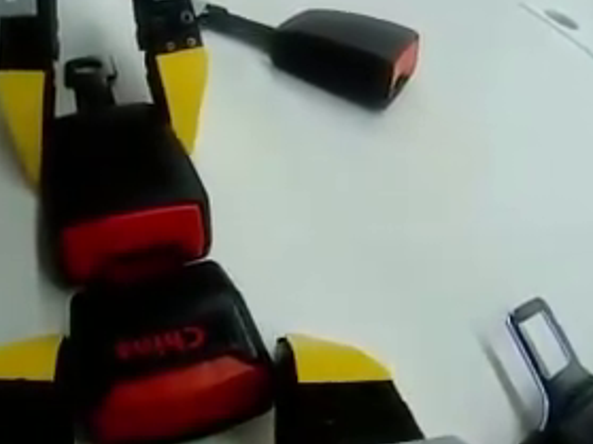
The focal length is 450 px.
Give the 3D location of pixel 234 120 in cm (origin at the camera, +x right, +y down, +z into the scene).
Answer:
(-3.1, -5.2, 22.5)

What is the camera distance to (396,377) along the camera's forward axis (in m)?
0.147

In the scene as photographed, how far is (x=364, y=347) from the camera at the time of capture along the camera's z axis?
0.153 metres

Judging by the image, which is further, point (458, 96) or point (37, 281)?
point (458, 96)

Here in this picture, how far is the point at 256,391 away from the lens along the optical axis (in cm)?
11.5

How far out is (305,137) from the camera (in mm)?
224

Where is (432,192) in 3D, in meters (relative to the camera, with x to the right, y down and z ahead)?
(0.066, -0.012, 0.211)

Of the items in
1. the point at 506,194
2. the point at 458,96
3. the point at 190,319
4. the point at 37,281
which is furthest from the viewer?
the point at 458,96

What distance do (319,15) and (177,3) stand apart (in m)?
0.113

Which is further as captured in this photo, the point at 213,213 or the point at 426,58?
the point at 426,58

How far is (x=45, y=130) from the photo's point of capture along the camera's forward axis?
0.511ft

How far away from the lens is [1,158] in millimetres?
181

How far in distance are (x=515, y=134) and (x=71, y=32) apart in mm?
310

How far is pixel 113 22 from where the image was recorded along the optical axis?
0.942 ft

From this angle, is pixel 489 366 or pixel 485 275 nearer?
pixel 489 366

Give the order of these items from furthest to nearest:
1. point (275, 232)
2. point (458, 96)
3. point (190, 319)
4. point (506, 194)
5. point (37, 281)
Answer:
point (458, 96), point (506, 194), point (275, 232), point (37, 281), point (190, 319)

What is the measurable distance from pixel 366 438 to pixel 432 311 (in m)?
0.097

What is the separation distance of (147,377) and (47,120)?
11.4cm

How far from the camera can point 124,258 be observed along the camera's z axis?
0.135 m

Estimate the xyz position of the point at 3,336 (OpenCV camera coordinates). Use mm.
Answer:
(-95, 43, 126)

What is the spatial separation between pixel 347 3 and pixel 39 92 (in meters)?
0.280

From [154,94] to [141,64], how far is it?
87mm

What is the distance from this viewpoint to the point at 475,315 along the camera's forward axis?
6.62 inches
